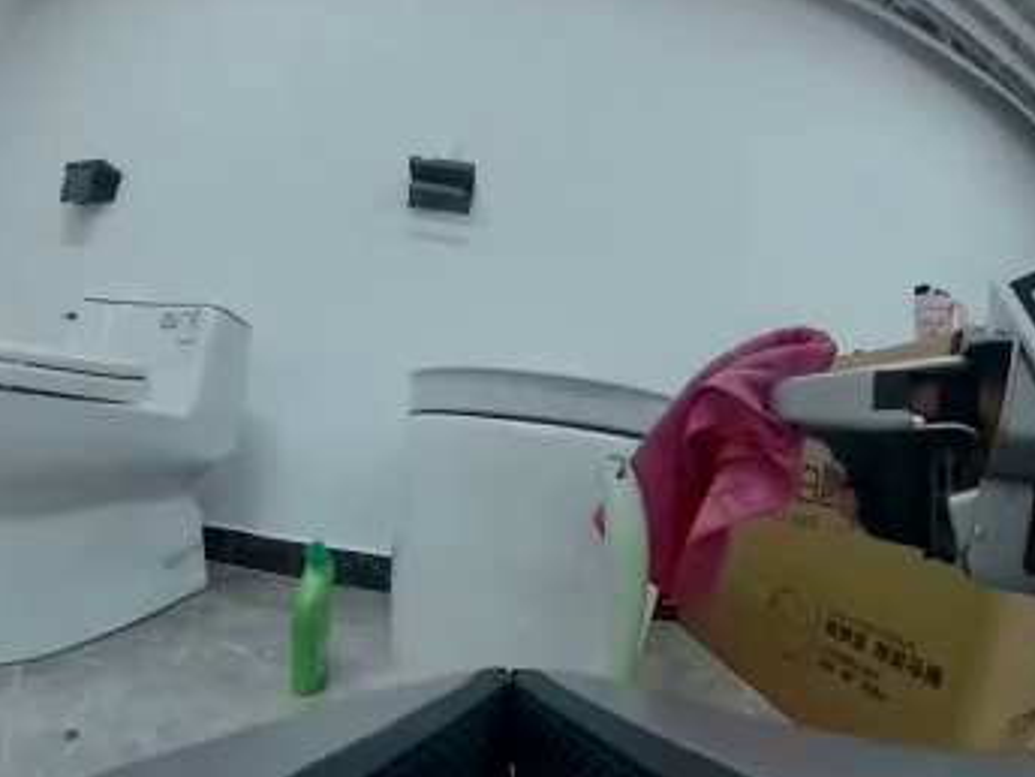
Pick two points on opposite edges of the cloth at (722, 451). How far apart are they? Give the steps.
Physical span: about 9.3 cm
Opposite edges: (667, 406), (789, 505)
Span in the image = sqrt((789 - 667)^2 + (505 - 406)^2) = 157 px
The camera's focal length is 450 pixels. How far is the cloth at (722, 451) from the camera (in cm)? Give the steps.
Depth = focal length * physical span / span in the image = 450 * 9.3 / 157 = 26.7 cm
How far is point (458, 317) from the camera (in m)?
1.122
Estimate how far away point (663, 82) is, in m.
1.148
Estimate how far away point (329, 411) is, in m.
1.101
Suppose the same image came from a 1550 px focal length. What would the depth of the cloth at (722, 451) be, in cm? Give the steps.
Depth = focal length * physical span / span in the image = 1550 * 9.3 / 157 = 91.8 cm
